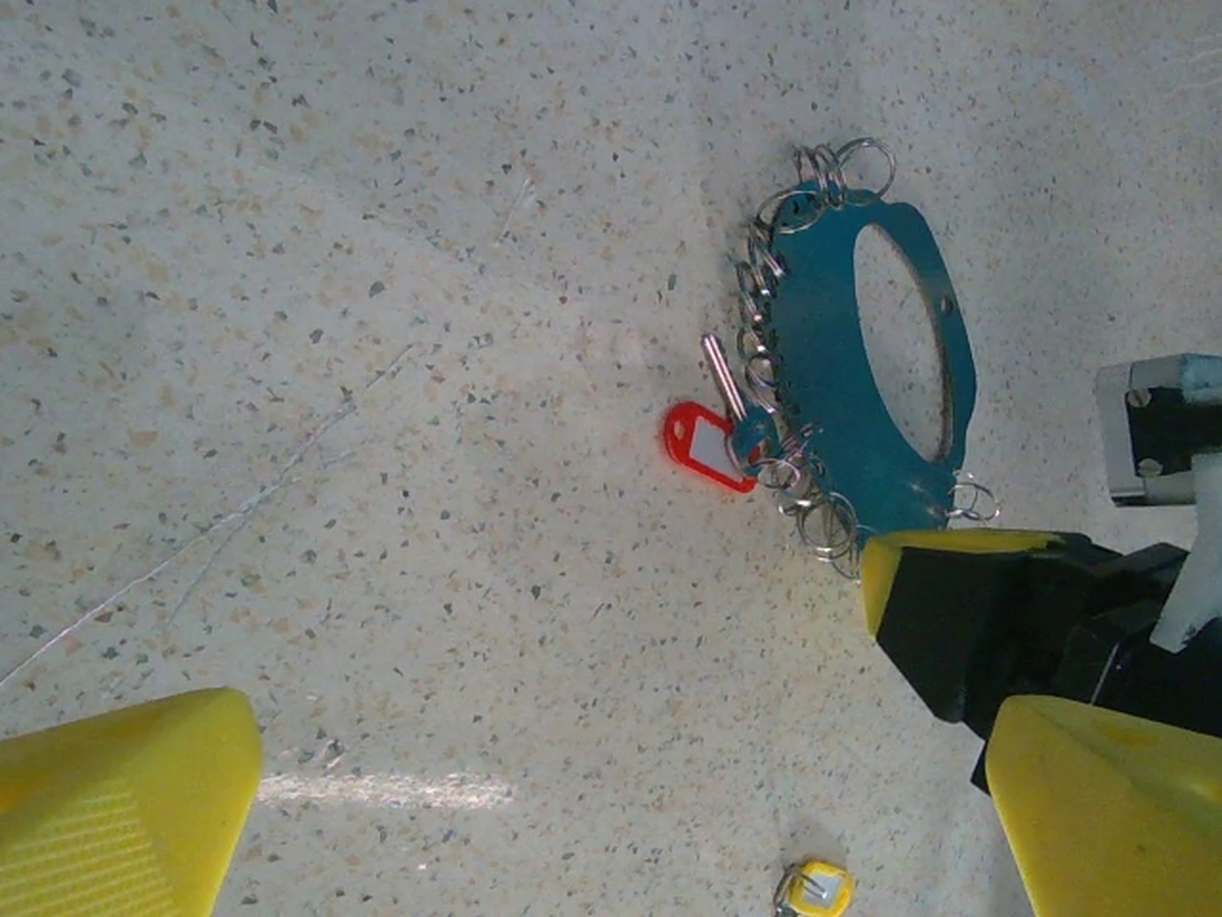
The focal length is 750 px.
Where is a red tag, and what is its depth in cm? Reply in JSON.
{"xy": [694, 430], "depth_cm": 24.5}
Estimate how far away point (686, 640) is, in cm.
26.1
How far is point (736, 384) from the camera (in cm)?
25.5
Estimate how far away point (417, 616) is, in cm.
20.1
